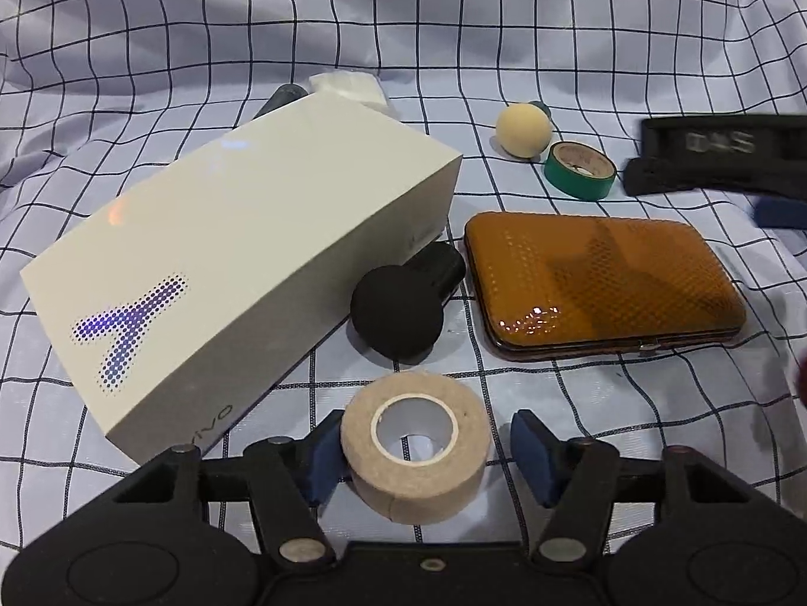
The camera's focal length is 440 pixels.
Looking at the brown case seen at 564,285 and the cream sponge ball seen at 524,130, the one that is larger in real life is the brown case.
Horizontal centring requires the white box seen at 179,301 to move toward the right.
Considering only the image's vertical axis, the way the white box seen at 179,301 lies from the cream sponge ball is down.
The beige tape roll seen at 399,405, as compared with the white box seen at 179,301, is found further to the right in the image.
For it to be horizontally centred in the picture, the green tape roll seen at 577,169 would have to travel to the left.
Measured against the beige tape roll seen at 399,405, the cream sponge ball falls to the right in the image.
